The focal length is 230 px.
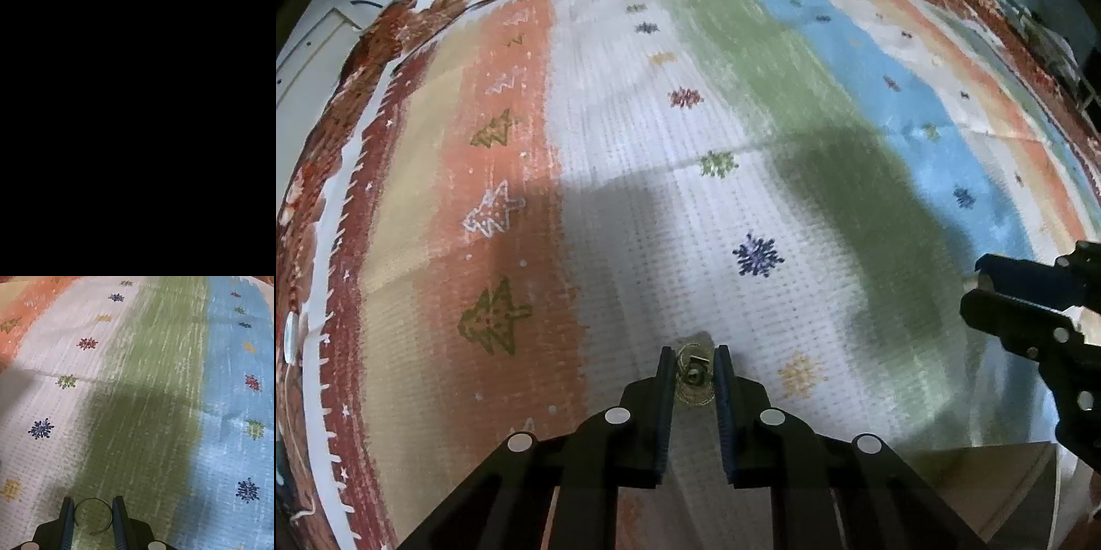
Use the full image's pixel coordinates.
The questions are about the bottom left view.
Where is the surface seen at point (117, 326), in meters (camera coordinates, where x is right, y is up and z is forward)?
(-0.021, 0.109, 0.274)

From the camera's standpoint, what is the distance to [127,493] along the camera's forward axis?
166 millimetres

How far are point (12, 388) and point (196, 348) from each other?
211 millimetres

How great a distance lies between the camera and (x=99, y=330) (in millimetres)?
269

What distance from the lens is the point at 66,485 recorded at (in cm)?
16.5

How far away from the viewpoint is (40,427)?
0.193 meters

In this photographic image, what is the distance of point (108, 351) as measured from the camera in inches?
9.78

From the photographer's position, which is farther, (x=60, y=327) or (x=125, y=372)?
(x=60, y=327)

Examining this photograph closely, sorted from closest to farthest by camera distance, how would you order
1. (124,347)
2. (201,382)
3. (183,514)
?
(183,514)
(201,382)
(124,347)

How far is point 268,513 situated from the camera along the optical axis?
0.159 m

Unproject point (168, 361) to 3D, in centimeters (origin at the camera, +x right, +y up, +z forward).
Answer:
(3.6, 5.7, 24.5)

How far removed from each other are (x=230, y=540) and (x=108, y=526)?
0.097 meters

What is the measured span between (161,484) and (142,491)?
16 millimetres

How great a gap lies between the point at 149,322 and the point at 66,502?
24.5 cm

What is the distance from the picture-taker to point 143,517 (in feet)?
0.513

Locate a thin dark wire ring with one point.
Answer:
[93,516]

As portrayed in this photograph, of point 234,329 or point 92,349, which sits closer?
point 92,349

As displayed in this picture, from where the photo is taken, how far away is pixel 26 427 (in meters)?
0.192
